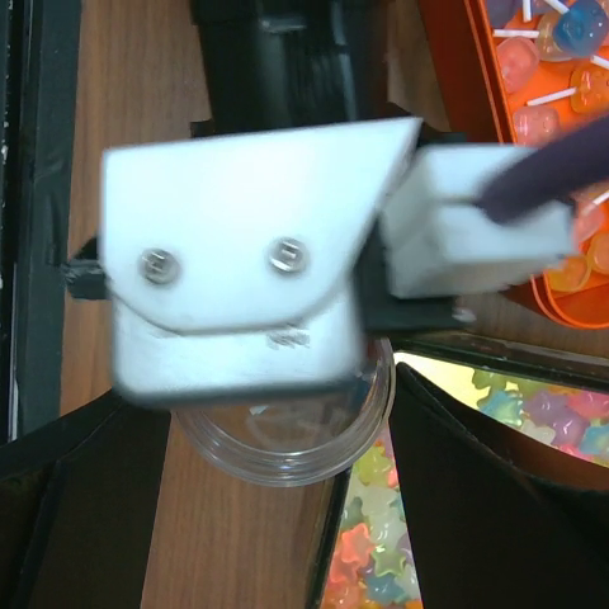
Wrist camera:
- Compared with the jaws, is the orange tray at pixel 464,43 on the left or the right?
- Right.
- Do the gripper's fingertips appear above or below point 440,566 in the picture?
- Above.
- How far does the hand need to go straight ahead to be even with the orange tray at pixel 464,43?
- 119 mm.
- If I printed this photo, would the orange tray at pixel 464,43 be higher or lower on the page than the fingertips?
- Higher.
